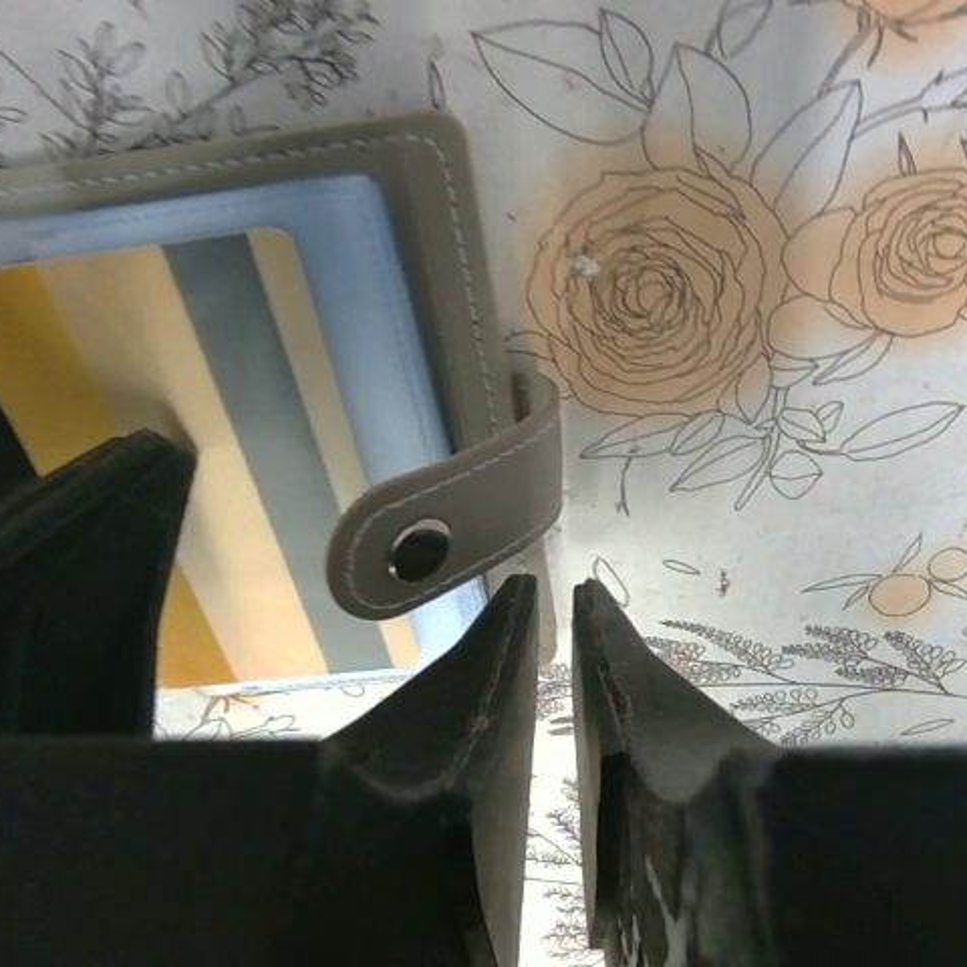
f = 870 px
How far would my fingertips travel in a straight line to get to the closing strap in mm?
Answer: 31 mm.
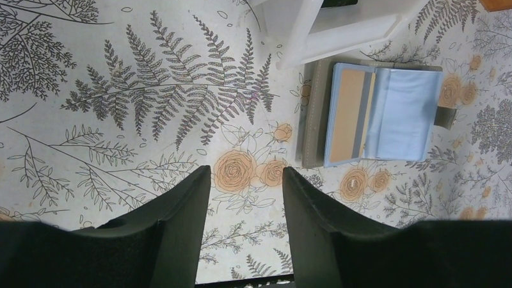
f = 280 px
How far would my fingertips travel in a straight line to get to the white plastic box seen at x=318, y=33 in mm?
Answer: 111 mm.
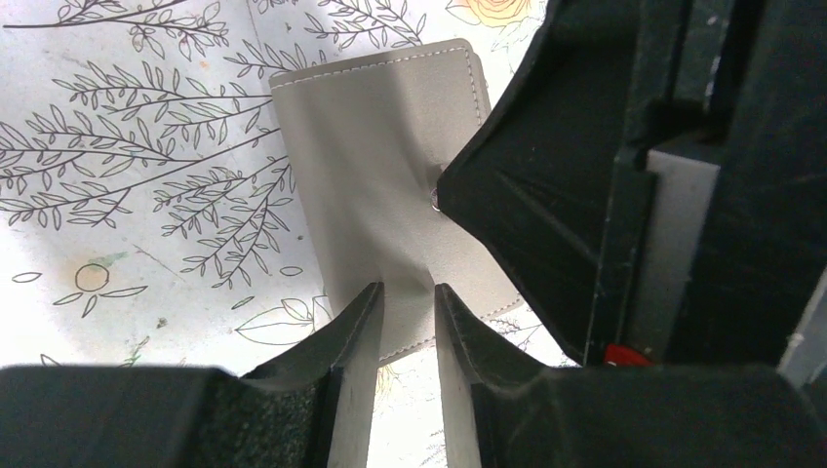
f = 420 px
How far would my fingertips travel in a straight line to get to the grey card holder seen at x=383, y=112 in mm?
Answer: 63 mm.
